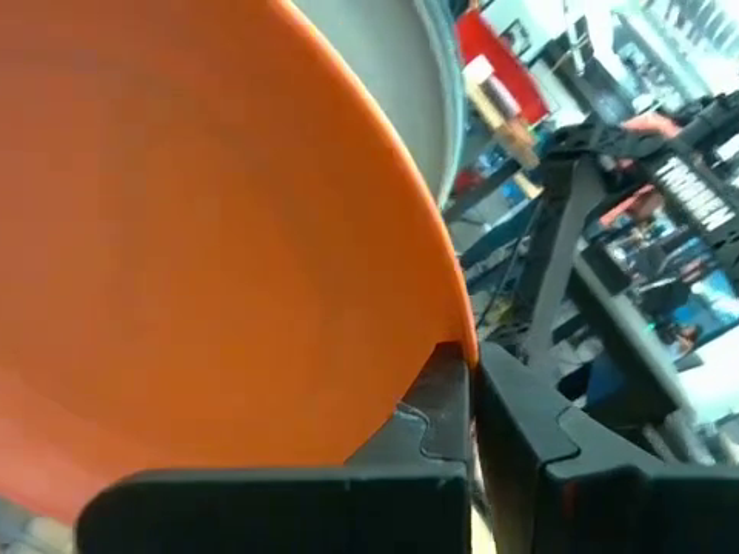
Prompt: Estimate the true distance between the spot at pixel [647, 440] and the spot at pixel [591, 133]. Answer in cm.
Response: 79.7

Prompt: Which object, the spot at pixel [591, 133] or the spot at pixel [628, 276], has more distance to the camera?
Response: spot at pixel [628, 276]

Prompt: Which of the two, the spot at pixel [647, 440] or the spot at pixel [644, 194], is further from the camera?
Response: spot at pixel [647, 440]

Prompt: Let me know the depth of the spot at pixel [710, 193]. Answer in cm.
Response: 39.9

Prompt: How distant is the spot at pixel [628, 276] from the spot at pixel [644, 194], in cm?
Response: 53.3

